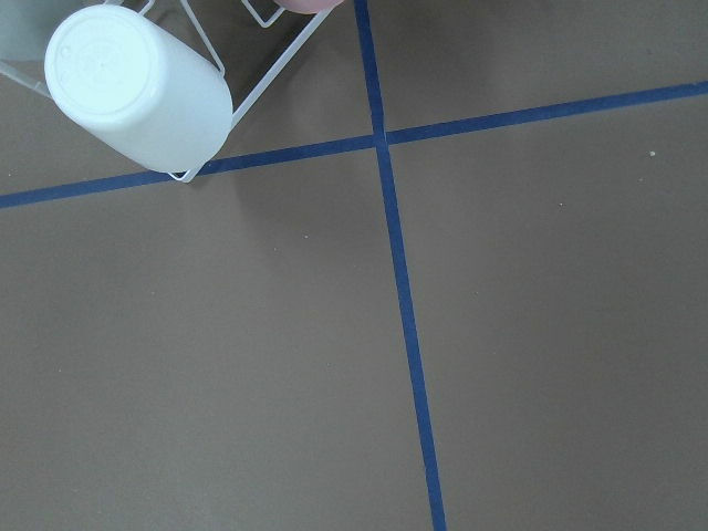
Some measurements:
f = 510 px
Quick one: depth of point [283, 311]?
about 39.1cm

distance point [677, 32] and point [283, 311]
about 35.6cm

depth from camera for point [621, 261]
about 38.2cm

